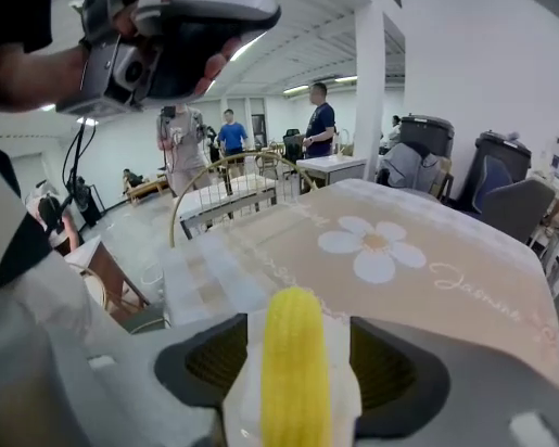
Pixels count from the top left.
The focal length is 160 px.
From the lens, the surface at (363, 305) is about 16 cm away.
The estimated depth of the surface at (382, 251) from the camera is 23 cm.
The z-distance from the camera to the surface at (275, 200) is 125 cm.
Weighing the surface at (337, 177) against the surface at (394, 283) for camera distance, the nearer is the surface at (394, 283).
In camera coordinates, the surface at (319, 264) has a depth of 22 cm.
The camera is separated from the surface at (216, 107) by 504 cm.
From the surface at (382, 251) to the surface at (275, 200) it is 107 cm.
